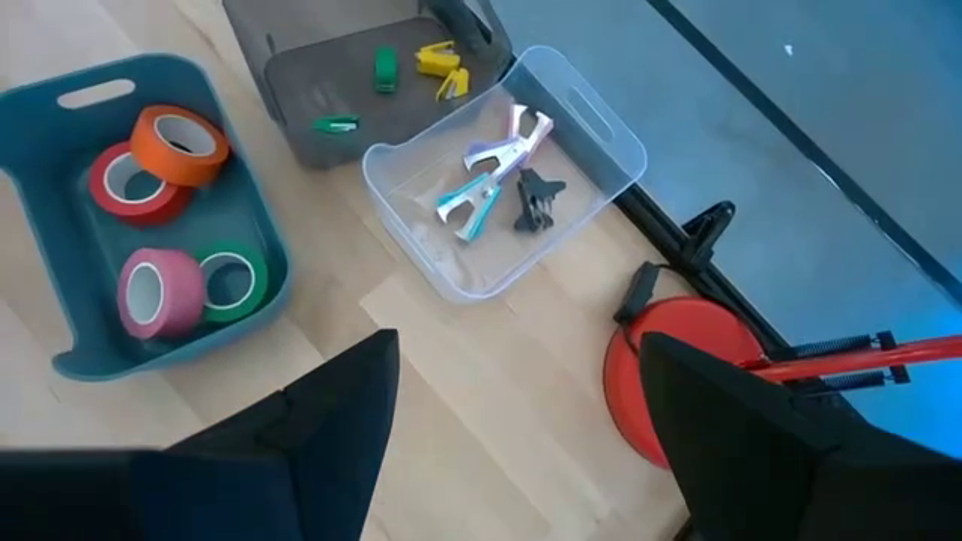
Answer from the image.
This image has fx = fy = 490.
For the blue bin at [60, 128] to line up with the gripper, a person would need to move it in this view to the right.
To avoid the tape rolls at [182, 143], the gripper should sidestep right.
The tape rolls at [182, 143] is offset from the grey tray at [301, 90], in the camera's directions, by 0.068 meters to the left, 0.064 meters down and 0.064 meters back.
